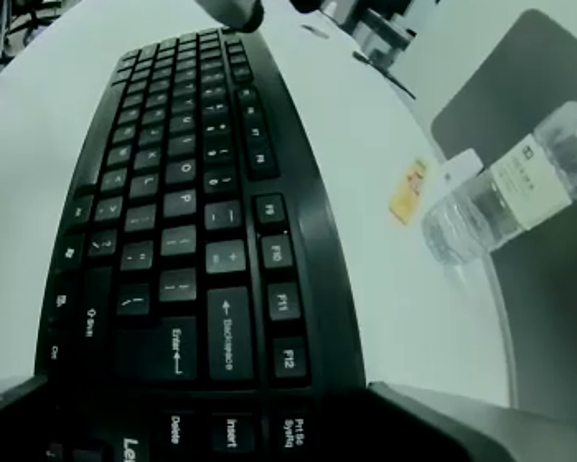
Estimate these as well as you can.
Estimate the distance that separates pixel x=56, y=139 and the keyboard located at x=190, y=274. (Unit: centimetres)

16.5

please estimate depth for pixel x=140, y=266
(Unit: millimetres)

94

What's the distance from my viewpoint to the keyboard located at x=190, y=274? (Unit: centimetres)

9.6

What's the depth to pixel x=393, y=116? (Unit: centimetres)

38.7

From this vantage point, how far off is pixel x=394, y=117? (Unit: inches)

15.2

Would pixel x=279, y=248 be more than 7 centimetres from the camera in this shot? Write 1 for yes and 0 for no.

1

